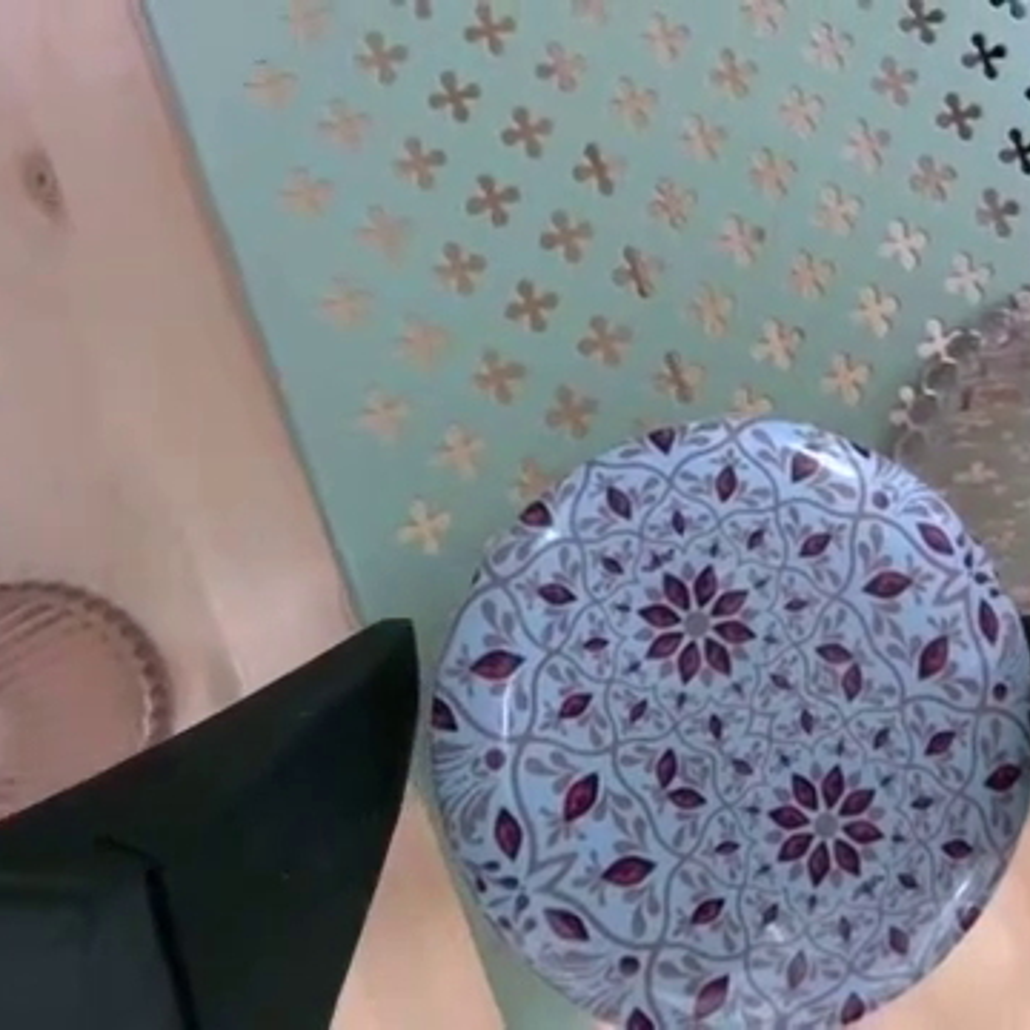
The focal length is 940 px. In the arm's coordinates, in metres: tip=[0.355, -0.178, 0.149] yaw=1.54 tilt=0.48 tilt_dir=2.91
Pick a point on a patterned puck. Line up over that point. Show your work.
Patterned puck: pixel (725, 725)
Spot straight below the gripper: (742, 674)
Error right in the picture ≈ -0.006 m
Error up in the picture ≈ -0.004 m
Picture right, in the arm's axes = (cos(yaw), sin(yaw)) = (cos(1.54), sin(1.54)) = (0.031, 1.000)
Picture up, in the arm's axes = (-sin(yaw), cos(yaw)) = (-1.000, 0.031)
Move = error right × picture right + error up × picture up = -0.006 × (0.031, 1.000) + (-0.004) × (-1.000, 0.031) = (0.004, -0.006) m
Target = tip + move = (0.355, -0.178) + (0.004, -0.006) = (0.359, -0.184) m
Length of the move = √(0.004² + (-0.006)²) = 0.007 m
Lined up before moving (within 0.02 m)? 0.007 < 0.02, so yes
